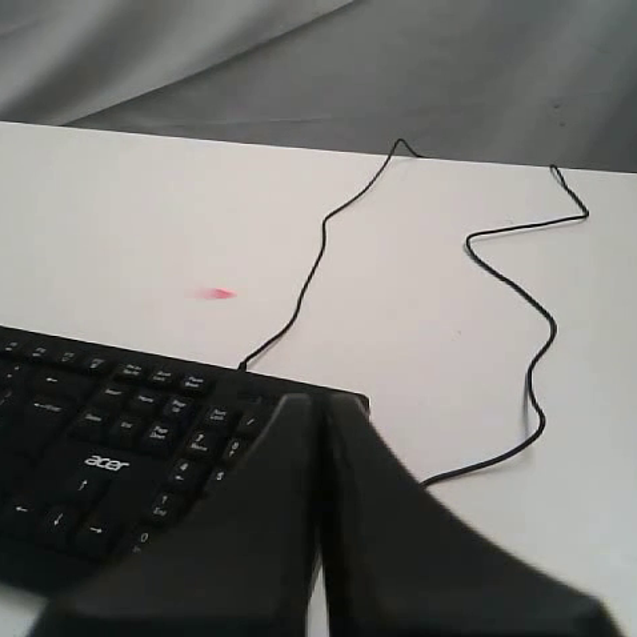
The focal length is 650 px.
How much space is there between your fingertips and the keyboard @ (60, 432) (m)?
0.251 meters
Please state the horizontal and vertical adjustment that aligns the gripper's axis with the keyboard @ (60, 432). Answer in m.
0.126 meters to the left, 0.109 meters down
